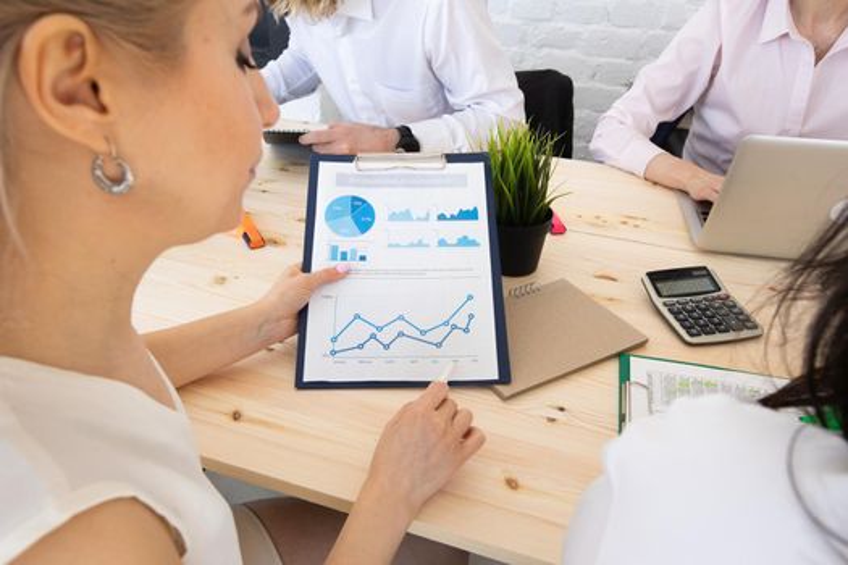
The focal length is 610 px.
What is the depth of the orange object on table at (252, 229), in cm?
103.3
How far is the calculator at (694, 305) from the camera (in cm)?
89.2
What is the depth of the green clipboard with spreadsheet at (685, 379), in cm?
78.0
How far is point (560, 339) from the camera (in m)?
0.845
